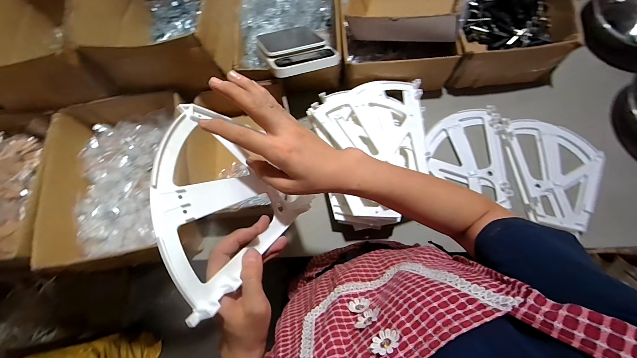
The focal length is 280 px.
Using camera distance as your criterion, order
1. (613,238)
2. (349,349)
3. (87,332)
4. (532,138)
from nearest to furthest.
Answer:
(349,349)
(532,138)
(613,238)
(87,332)

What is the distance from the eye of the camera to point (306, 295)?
419mm

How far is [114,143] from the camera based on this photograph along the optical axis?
0.663 metres

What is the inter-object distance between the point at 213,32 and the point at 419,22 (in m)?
0.437

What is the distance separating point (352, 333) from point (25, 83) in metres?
0.772

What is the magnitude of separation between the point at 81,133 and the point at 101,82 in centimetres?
14.7

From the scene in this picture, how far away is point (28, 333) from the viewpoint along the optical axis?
1.058 meters

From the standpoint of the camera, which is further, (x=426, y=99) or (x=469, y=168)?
(x=426, y=99)

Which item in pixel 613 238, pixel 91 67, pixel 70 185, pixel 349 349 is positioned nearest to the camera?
pixel 349 349

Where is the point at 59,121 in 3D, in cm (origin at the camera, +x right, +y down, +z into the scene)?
(-55.6, -12.3, 59.2)

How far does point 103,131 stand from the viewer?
66.1 cm

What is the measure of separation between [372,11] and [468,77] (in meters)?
0.308

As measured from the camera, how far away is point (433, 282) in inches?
11.22

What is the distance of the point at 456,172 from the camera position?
64.4cm

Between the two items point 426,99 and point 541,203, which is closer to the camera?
point 541,203

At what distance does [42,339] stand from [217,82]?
4.402 feet

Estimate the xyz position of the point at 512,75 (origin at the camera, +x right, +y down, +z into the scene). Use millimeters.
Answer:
(582, -309, 824)

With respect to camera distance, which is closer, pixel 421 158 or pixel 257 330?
pixel 257 330

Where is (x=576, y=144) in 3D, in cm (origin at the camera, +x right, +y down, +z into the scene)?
(60.5, -8.1, 64.5)

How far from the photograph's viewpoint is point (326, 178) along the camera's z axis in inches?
12.50

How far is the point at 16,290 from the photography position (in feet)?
3.588

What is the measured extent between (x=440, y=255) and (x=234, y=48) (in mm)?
592

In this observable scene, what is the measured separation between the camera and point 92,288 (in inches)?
44.86
